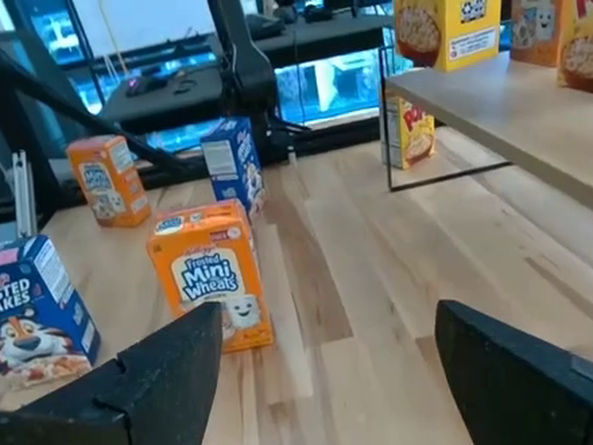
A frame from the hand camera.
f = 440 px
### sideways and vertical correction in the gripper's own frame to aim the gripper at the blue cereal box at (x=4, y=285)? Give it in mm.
233 millimeters left and 92 millimeters down.

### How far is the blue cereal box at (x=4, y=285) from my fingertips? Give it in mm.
323 millimeters.

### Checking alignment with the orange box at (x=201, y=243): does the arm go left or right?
Left.

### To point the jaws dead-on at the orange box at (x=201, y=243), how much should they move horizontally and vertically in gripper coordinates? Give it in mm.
79 millimeters left and 58 millimeters down.

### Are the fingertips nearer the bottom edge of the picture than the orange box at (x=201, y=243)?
Yes.

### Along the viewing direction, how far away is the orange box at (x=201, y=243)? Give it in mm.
323 millimeters.

